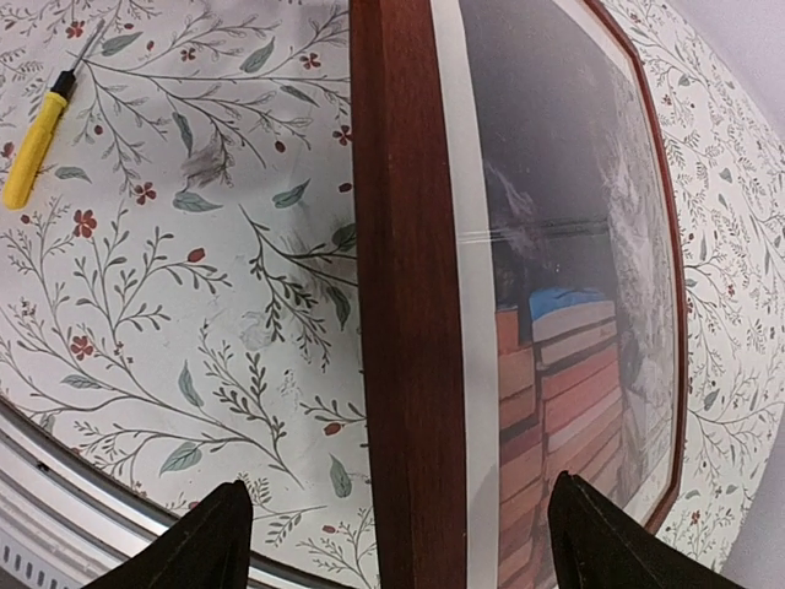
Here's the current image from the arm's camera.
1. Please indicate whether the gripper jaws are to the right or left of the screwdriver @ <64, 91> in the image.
Right
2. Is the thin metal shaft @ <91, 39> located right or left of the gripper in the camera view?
Left
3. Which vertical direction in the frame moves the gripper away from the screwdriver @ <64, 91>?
Down
